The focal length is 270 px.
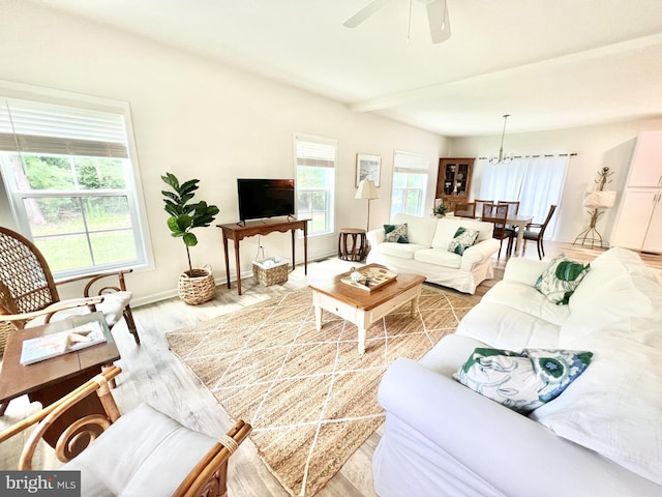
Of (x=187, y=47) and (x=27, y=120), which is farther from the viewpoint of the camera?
(x=187, y=47)

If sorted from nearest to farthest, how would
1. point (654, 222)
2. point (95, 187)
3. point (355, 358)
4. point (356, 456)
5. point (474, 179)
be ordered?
point (356, 456) < point (355, 358) < point (95, 187) < point (654, 222) < point (474, 179)

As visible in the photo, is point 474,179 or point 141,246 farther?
point 474,179

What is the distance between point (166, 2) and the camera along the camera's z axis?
6.42 feet

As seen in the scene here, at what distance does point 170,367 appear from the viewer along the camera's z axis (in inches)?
76.5

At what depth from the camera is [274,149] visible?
3.59 meters

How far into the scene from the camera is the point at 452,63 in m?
2.82

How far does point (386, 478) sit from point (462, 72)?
3748mm

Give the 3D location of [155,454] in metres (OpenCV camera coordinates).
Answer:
(-0.60, 0.70, 0.91)

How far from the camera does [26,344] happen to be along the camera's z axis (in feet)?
4.17

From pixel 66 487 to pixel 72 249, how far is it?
2400mm

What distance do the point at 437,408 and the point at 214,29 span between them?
122 inches

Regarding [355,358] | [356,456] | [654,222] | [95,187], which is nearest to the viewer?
[356,456]

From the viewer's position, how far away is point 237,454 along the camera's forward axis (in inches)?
53.0

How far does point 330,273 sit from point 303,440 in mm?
2576

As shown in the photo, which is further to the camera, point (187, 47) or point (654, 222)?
point (654, 222)

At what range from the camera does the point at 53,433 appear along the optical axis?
1139mm

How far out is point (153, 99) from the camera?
2.59 metres

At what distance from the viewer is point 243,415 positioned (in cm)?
156

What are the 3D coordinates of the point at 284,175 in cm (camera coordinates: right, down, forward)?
(-65, -103, 378)

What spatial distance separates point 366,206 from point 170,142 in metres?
3.43

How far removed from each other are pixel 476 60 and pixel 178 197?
3.35 metres

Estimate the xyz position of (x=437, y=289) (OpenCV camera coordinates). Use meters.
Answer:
(1.36, 0.52, 3.42)
